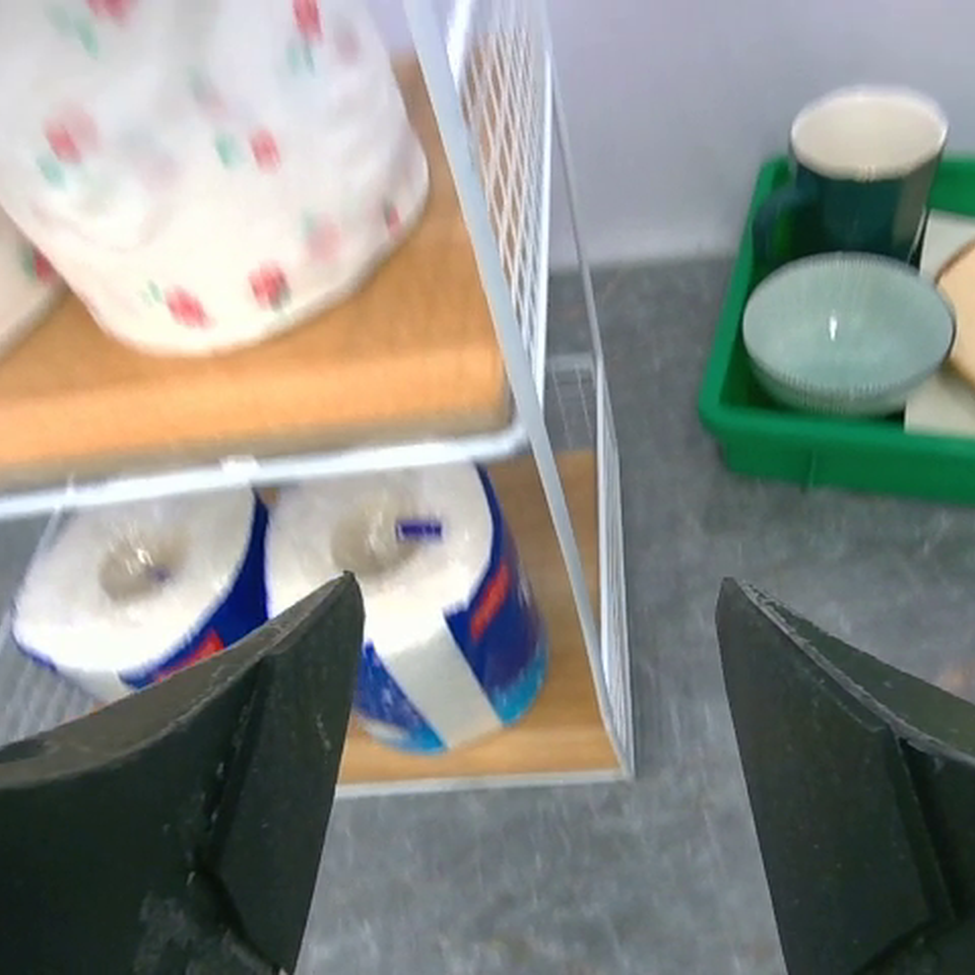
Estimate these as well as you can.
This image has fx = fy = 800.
Q: How far off is the cup from the hand's fingertips (centimetres)?
A: 42.3
Q: How far away from the fingertips is the bowl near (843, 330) (centimetres)?
A: 36.6
